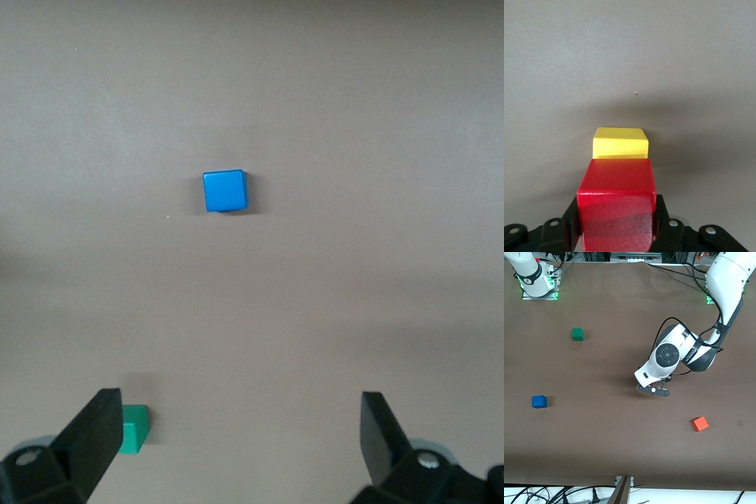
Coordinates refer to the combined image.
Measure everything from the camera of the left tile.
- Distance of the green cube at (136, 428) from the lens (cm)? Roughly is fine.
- About 58 centimeters.
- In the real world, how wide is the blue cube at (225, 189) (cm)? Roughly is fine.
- About 6 centimeters.
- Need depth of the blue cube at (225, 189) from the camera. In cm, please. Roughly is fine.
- About 51 centimeters.
